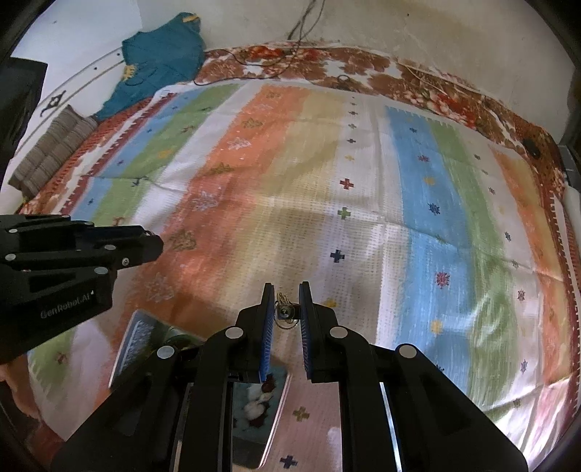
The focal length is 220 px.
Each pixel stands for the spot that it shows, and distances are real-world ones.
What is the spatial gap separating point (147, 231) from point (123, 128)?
1.832 feet

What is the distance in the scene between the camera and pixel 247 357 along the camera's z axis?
0.221 ft

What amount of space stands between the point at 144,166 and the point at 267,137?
231mm

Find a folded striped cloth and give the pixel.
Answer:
(51, 153)

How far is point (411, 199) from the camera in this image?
0.280m

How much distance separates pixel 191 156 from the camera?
334 millimetres

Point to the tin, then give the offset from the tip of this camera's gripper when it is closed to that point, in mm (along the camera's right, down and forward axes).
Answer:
(254, 410), offset (-32, 116, 22)

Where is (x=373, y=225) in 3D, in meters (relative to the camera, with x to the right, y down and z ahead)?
(0.099, -0.014, 0.253)

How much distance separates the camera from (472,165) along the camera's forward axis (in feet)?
1.124

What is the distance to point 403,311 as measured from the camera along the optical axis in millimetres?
203

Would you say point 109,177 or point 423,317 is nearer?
point 423,317

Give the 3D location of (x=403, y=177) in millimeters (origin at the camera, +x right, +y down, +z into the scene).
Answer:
(175, -92, 303)

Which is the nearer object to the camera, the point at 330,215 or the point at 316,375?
the point at 316,375

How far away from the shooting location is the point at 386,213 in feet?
0.869

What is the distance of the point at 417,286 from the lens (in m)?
0.215

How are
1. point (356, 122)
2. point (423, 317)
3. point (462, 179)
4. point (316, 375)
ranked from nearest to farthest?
point (316, 375) → point (423, 317) → point (462, 179) → point (356, 122)

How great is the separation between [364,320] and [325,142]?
0.915 ft

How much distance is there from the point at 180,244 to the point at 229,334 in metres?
0.211

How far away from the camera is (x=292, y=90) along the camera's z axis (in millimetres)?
460

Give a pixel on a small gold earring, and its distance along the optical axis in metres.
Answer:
(285, 312), 0.114 metres
